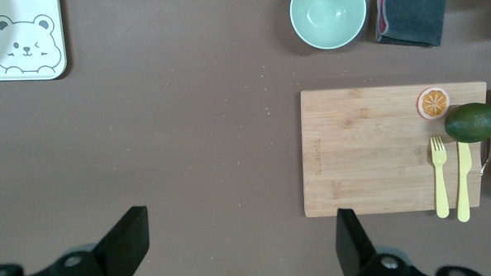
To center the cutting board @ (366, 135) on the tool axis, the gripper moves 19 centimeters right and 5 centimeters down.
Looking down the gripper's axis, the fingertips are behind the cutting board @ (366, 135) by 40 centimeters.
